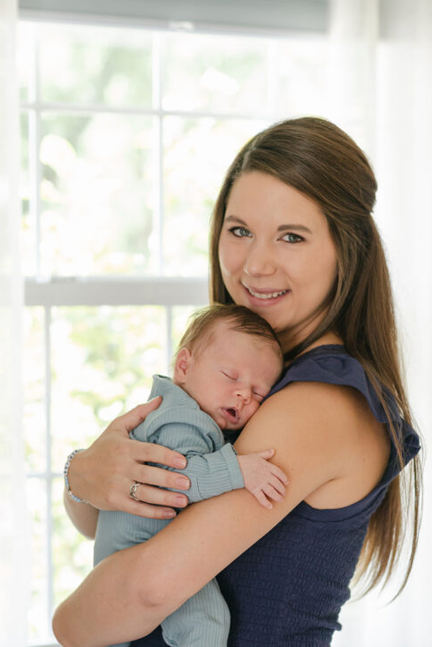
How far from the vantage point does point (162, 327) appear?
8.52 feet

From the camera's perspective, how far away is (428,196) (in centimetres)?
249

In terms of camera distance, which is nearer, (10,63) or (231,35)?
(10,63)

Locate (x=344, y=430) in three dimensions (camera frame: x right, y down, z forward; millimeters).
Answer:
(180, 150, 1201)

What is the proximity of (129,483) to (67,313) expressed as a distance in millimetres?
1377

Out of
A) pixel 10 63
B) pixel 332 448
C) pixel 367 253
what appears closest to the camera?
pixel 332 448

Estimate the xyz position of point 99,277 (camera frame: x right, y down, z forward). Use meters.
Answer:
(-0.34, -0.13, 2.52)

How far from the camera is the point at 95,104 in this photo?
2506 mm

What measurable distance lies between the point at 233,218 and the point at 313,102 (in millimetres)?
1341

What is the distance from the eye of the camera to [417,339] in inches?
97.8

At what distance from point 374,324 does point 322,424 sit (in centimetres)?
28

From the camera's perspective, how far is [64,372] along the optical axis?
2592 millimetres

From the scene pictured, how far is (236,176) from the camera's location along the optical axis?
1478mm

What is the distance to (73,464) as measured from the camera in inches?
53.2

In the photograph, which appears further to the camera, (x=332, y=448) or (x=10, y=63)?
(x=10, y=63)

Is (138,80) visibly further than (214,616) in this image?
Yes

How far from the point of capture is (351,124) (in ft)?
8.05

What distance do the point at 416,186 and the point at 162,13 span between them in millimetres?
881

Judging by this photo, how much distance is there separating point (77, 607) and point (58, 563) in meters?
1.41

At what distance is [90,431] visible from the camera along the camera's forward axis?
2.59 meters

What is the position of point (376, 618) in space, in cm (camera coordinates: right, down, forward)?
(47, 86, 248)

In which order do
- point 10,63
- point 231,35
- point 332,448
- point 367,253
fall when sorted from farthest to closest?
point 231,35 > point 10,63 > point 367,253 > point 332,448

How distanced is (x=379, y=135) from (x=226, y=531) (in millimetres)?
1679
